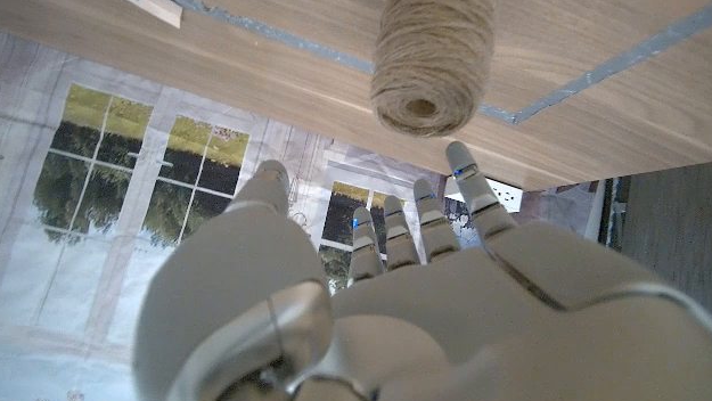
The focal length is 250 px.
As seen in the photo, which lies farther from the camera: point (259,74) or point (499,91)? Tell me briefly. point (259,74)
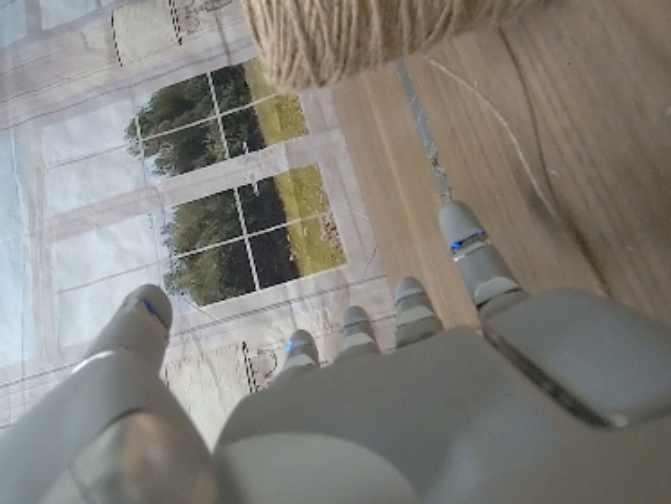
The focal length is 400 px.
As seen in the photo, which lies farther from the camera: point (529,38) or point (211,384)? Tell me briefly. point (211,384)
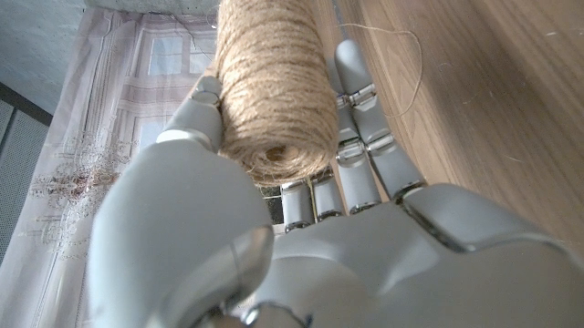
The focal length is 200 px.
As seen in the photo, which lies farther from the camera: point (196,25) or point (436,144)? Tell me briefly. point (196,25)
